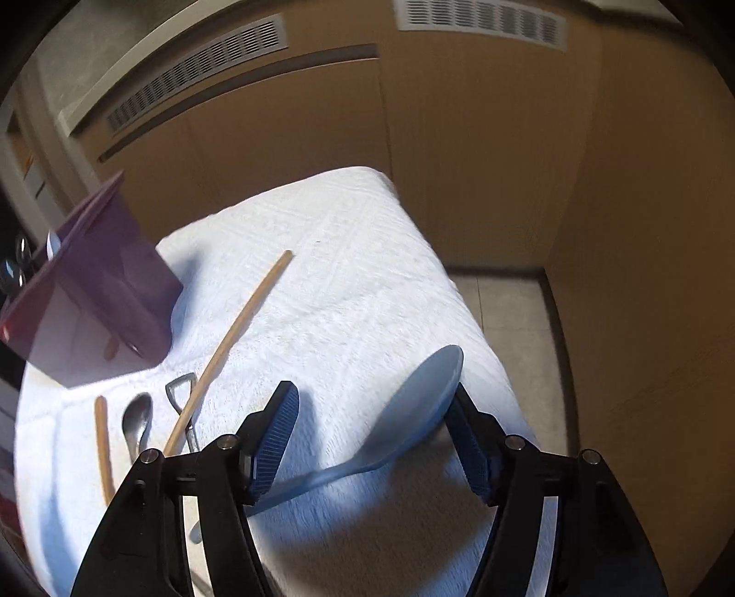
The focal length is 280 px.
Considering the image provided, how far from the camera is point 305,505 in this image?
0.330 ft

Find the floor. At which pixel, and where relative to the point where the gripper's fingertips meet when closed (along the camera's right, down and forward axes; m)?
[514,312], offset (0.407, -0.032, 0.592)

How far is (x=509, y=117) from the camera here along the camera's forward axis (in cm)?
38.2

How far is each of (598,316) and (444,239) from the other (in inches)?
16.19

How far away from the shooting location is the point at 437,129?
0.439m

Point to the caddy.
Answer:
[92, 294]

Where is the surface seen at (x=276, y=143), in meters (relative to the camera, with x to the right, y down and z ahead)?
(-0.194, -0.351, 0.497)

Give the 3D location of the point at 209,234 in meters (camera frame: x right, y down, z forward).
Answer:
(-0.145, -0.070, 0.222)

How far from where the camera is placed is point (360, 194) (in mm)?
221

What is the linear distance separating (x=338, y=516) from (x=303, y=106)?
0.588 m

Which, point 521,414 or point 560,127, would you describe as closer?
point 521,414

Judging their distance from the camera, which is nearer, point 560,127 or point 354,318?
point 354,318

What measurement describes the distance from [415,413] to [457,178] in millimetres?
549

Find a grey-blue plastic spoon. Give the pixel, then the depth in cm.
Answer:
(413, 408), 10.4 cm

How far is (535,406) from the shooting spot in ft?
1.876

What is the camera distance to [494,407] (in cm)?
11.6

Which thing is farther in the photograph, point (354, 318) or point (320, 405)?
point (354, 318)

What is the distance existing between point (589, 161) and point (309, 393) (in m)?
0.637

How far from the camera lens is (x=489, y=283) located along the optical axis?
789 millimetres

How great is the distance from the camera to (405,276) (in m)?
0.165
